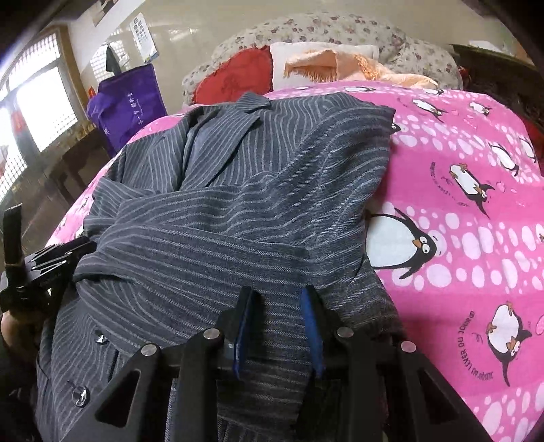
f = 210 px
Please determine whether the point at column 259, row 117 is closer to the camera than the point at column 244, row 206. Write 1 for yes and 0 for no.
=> 0
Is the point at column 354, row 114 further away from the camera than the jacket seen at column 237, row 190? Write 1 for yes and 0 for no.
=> 0
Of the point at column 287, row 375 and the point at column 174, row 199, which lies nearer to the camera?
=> the point at column 287, row 375
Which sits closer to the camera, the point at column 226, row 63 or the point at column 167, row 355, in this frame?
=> the point at column 167, row 355
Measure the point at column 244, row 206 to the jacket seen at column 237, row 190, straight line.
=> approximately 0.024 m
